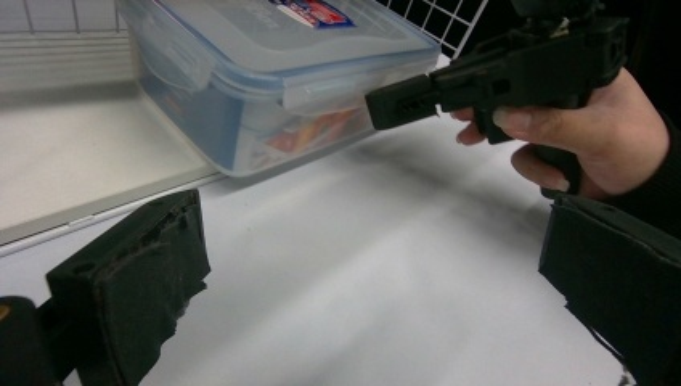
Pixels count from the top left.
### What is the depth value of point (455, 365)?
174 mm.

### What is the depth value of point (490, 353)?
185 mm.

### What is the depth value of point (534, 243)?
267 mm.

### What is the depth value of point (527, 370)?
184 mm.

